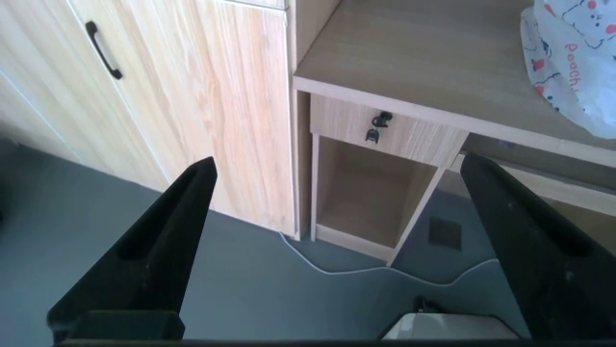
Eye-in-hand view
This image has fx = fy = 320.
Operator: Give the depth of the grey floor located at (260, 251) relative to the camera. In centimetres, please. No need to be exact.
Robot: 115cm
Operator: Give the depth of the spot at (116, 19) relative to the camera. In centimetres, please. No need to be exact.
Robot: 59cm
Operator: Give the depth of the spot at (337, 203) relative to the camera. In centimetres, please. No need to be exact.
Robot: 109cm
Operator: Give the depth of the spot at (231, 282) relative to the camera. In centimetres, please. No need to be exact.
Robot: 107cm
Operator: Give the depth of the spot at (211, 120) relative to the camera. In centimetres, please. No need to be exact.
Robot: 73cm
